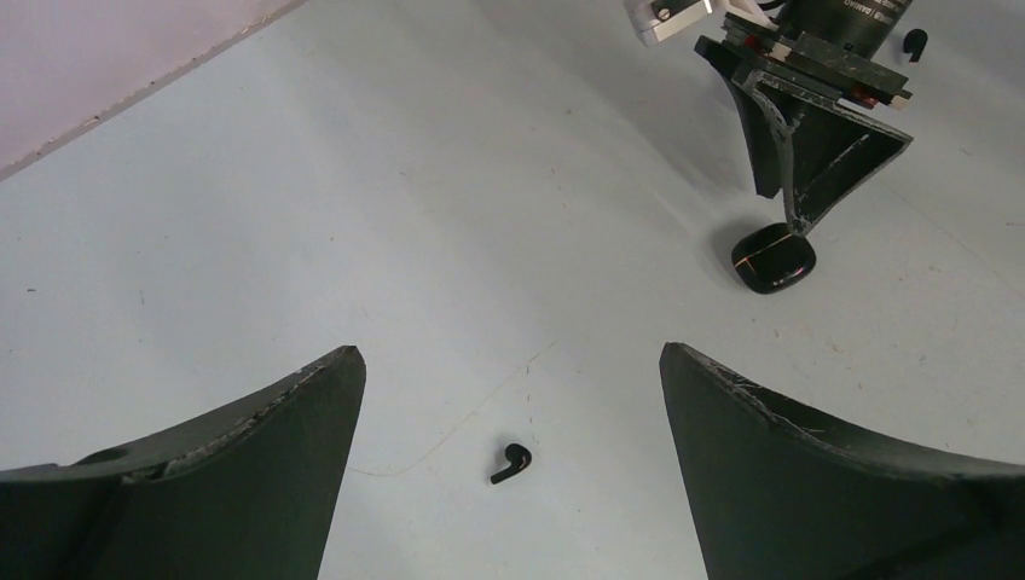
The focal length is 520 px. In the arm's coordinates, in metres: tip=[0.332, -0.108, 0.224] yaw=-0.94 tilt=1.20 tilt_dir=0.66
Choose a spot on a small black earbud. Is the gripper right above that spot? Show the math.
Small black earbud: pixel (517, 453)
Spot straight below the gripper: (537, 422)
Gap right in the image ≈ -0.013 m
Gap up in the image ≈ -0.021 m
Image right, in the arm's axes = (cos(yaw), sin(yaw)) = (cos(-0.94), sin(-0.94)) = (0.590, -0.808)
Image up, in the arm's axes = (-sin(yaw), cos(yaw)) = (0.808, 0.590)
Move = gap right · image right + gap up · image up = -0.013 · (0.590, -0.808) + (-0.021) · (0.808, 0.590) = (-0.025, -0.002) m
Goal = tip + move = (0.332, -0.108) + (-0.025, -0.002) = (0.307, -0.110) m
Length of the move = √((-0.025)² + (-0.002)²) = 0.025 m
Lined up (within 0.02 m)? 0.025 ≥ 0.02, so no
